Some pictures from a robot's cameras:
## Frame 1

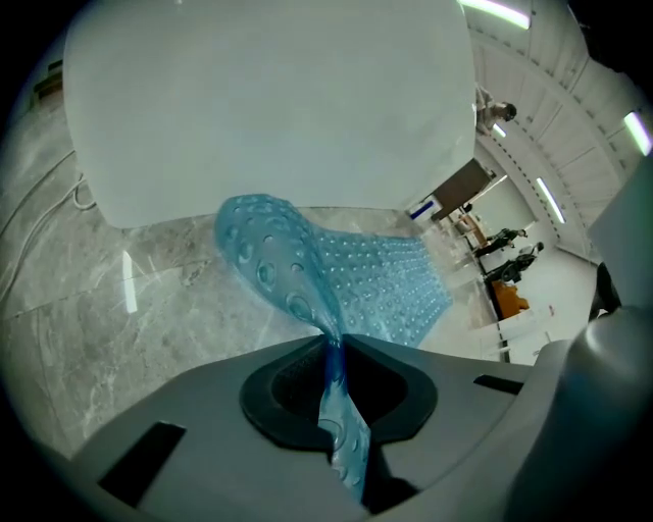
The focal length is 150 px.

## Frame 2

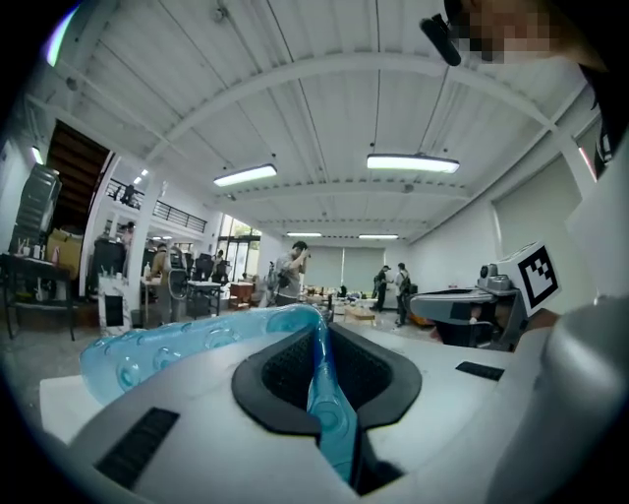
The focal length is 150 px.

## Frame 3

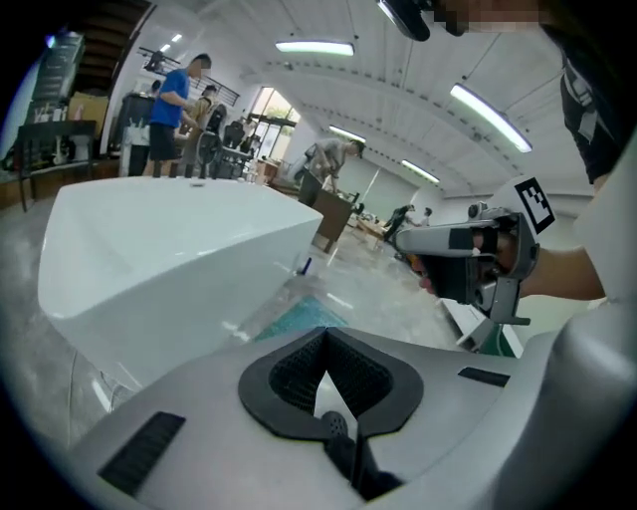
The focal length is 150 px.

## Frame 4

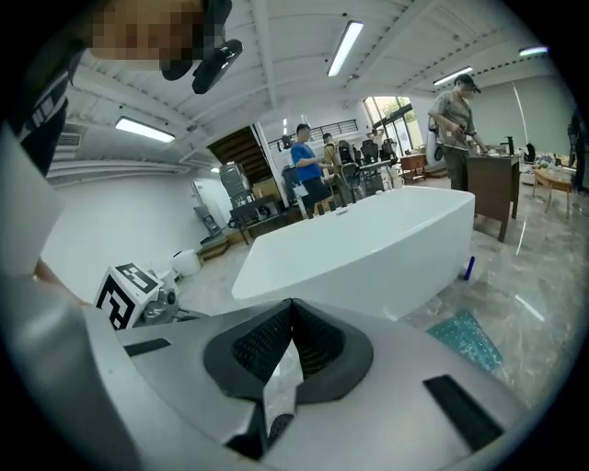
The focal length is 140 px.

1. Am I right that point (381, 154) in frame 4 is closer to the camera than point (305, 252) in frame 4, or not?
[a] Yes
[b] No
[b] No
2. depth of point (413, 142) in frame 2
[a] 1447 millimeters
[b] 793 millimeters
[a] 1447 millimeters
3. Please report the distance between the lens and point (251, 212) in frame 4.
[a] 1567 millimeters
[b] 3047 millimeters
[b] 3047 millimeters
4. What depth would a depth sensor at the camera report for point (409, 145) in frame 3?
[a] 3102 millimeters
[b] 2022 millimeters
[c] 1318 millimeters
[a] 3102 millimeters
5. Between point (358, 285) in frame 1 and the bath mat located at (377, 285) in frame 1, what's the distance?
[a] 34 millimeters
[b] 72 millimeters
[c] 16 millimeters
[b] 72 millimeters
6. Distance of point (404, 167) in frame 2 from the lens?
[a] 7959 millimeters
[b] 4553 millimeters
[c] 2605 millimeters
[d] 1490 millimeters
[d] 1490 millimeters
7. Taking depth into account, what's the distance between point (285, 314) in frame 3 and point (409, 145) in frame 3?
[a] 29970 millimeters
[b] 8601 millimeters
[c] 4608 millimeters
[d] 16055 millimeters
[c] 4608 millimeters
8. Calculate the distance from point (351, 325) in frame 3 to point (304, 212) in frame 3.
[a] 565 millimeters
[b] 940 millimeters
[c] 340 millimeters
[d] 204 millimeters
[b] 940 millimeters
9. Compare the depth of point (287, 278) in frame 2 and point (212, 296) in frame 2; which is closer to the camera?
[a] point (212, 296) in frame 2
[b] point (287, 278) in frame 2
[b] point (287, 278) in frame 2
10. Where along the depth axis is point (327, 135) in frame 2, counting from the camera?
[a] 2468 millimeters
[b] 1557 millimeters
[b] 1557 millimeters
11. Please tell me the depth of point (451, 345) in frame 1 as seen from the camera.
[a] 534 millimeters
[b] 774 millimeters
[a] 534 millimeters
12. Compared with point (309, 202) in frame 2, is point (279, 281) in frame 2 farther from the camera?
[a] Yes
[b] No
[b] No
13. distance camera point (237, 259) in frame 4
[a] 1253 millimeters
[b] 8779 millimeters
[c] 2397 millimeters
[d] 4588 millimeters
[c] 2397 millimeters
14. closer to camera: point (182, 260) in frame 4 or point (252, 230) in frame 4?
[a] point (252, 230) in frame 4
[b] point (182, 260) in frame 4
[b] point (182, 260) in frame 4
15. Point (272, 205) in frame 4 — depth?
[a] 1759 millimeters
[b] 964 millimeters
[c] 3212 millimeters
[c] 3212 millimeters
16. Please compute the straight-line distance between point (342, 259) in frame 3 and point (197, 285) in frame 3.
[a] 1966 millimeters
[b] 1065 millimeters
[a] 1966 millimeters
